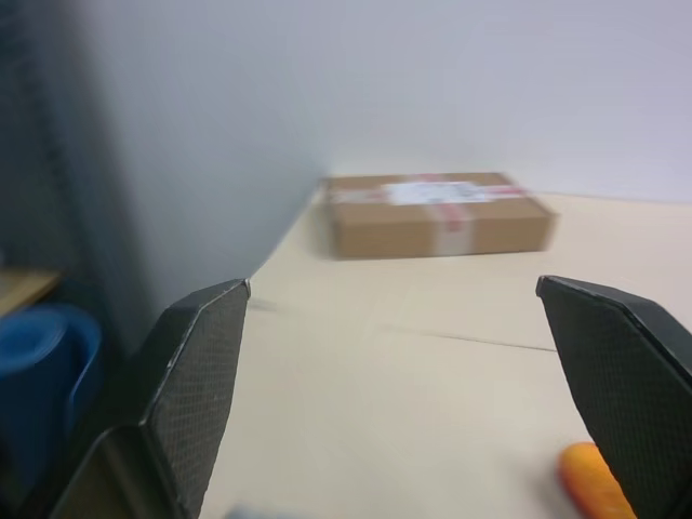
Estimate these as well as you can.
* **camera range to pixel column 155, row 145:** 80.6 cm.
* **pixel column 120, row 159 / pixel column 341, row 183 distance:** 52.7 cm.
* **sensor-to-pixel column 341, row 183 distance:** 56.8 cm.
* **more remote of pixel column 120, row 159 and pixel column 626, row 321:** Pixel column 120, row 159.
* **pixel column 626, row 317 depth (from camera):** 7.1 cm.
* **lens-to-pixel column 489, row 238 distance:** 48.9 cm.
* **pixel column 440, row 215 depth value:** 48.7 cm.
